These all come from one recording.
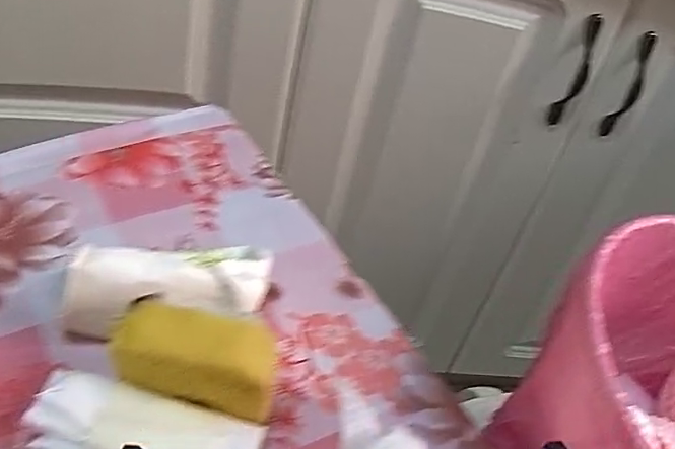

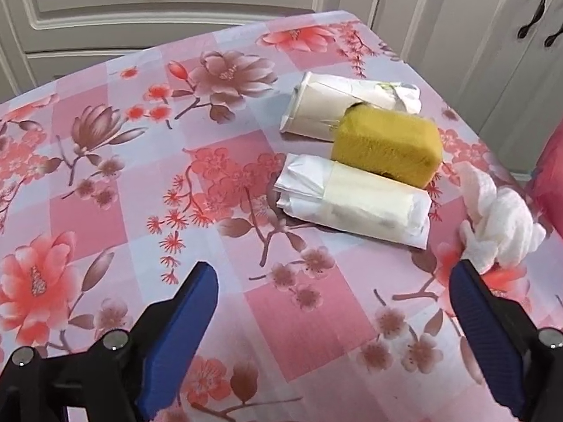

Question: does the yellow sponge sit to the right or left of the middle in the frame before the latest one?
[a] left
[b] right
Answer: a

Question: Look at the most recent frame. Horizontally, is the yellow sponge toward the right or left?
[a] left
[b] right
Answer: b

